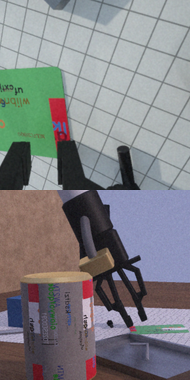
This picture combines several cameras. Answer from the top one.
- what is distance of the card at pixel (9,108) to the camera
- about 4.8 inches
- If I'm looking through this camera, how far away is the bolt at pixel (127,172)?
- about 4.3 inches
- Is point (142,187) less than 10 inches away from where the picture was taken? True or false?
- true
